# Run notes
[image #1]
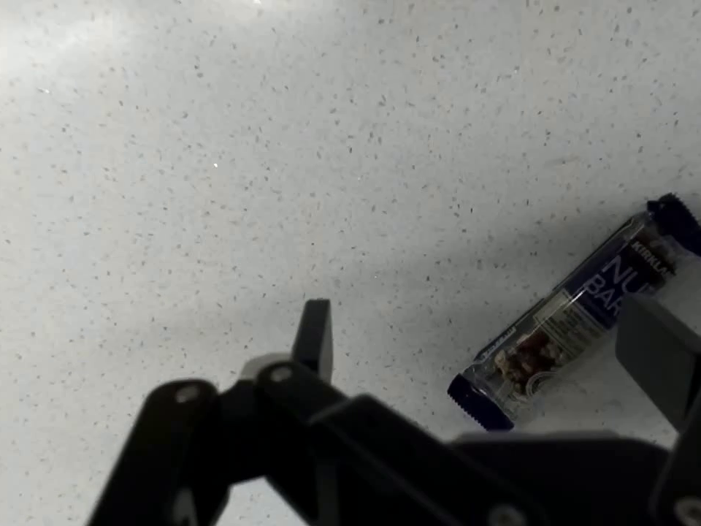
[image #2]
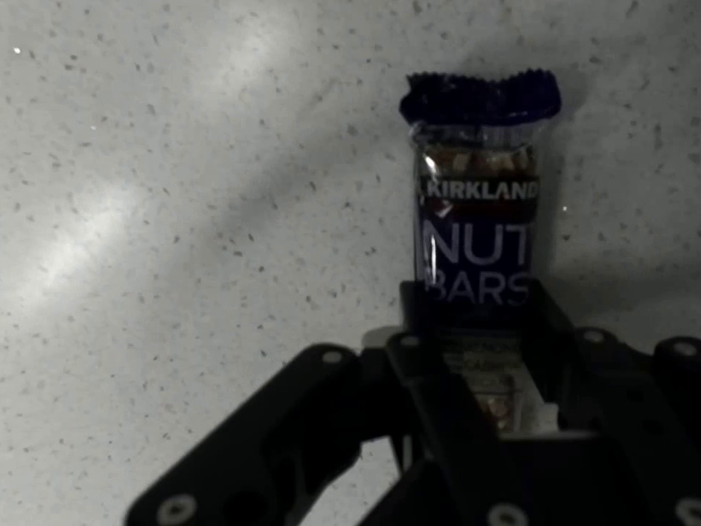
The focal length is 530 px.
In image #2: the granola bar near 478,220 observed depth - 14.0 cm.
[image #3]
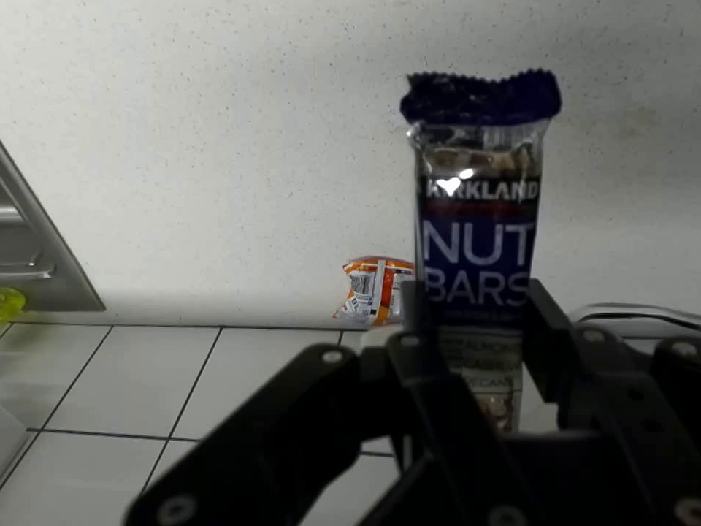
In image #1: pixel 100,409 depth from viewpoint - 36.0 cm.
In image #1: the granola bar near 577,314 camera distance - 27.9 cm.
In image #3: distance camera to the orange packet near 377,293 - 71.5 cm.
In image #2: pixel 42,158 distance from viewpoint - 19.6 cm.
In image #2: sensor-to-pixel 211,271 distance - 19.7 cm.
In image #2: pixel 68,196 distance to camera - 19.9 cm.
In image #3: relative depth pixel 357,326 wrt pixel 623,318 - 11.4 cm.
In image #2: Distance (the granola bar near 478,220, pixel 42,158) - 15.6 cm.
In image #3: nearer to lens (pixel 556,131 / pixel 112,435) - Pixel 556,131.
